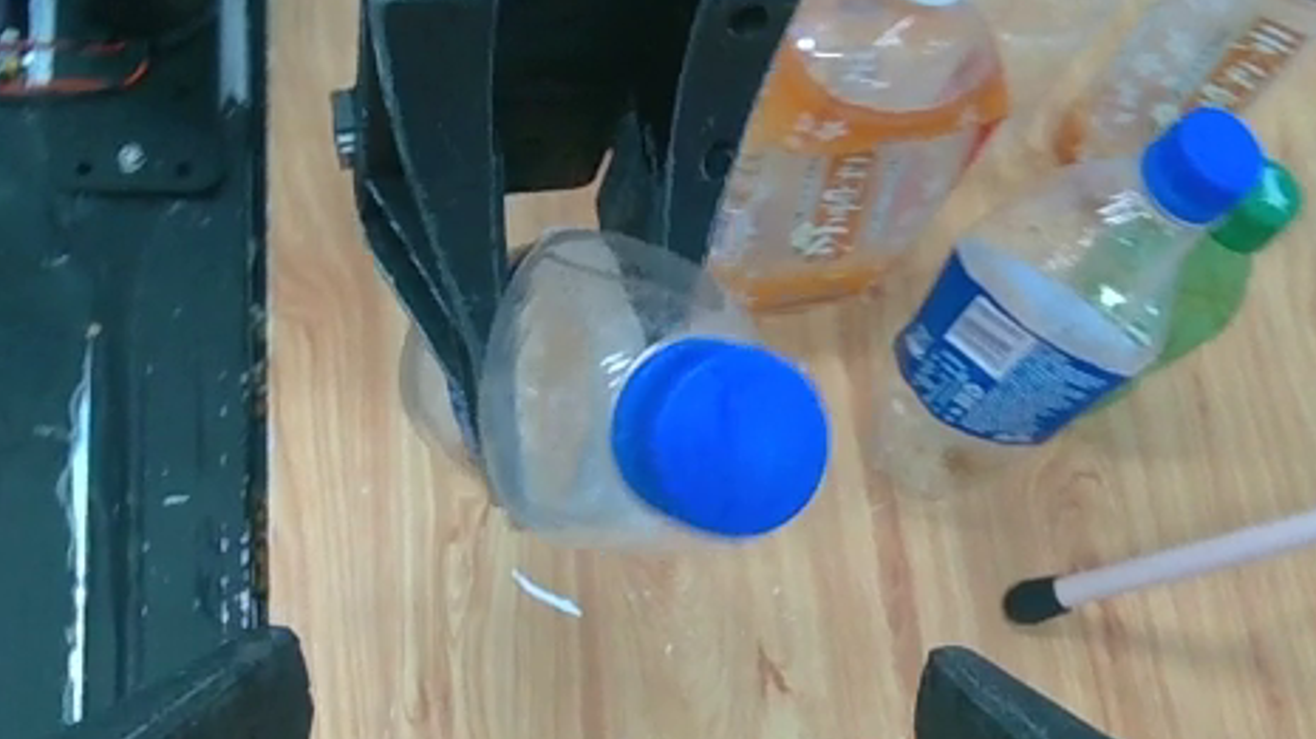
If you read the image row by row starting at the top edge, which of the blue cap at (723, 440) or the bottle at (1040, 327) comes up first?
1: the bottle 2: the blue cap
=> 1
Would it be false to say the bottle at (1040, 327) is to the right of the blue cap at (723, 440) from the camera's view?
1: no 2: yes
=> 1
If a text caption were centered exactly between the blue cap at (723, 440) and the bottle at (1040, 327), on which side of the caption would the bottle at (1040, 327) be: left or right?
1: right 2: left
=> 1
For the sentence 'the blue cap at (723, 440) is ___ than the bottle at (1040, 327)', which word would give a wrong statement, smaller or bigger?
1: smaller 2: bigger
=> 2
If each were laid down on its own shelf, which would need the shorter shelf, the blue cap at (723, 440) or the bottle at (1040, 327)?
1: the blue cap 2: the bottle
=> 1
